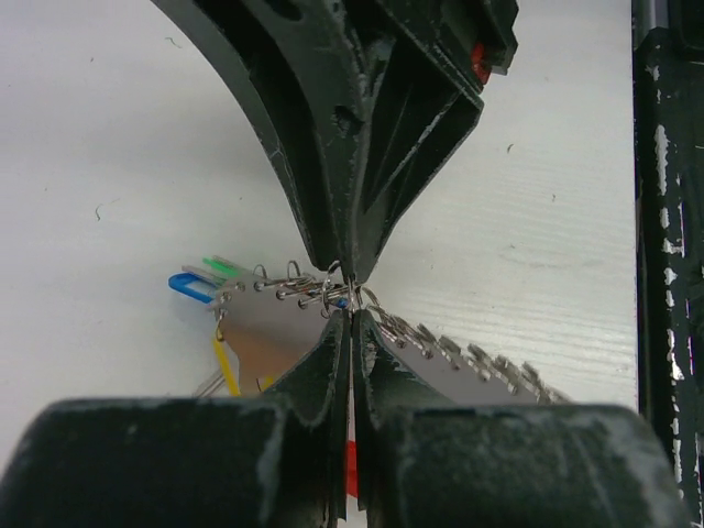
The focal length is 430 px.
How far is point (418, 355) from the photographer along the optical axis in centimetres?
14.5

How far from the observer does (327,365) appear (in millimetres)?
93

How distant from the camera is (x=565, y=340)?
0.702ft

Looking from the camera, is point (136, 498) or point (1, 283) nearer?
point (136, 498)

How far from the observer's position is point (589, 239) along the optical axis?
23.2 centimetres

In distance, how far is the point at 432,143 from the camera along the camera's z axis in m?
0.151

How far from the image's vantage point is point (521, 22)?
28.7cm

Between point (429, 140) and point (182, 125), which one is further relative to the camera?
point (182, 125)

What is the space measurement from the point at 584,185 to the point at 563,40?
0.110m

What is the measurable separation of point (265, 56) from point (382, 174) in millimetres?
49

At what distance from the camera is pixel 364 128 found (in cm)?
10.2

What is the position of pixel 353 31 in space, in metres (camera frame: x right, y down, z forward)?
(-0.001, -0.042, 0.078)

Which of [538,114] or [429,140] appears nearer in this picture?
[429,140]

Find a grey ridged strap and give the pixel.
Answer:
[484,369]

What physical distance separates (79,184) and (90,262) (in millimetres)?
55

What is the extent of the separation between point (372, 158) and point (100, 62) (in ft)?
0.889

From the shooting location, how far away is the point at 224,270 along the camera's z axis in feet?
0.771

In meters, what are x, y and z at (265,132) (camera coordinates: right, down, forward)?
(-0.028, -0.039, 0.129)
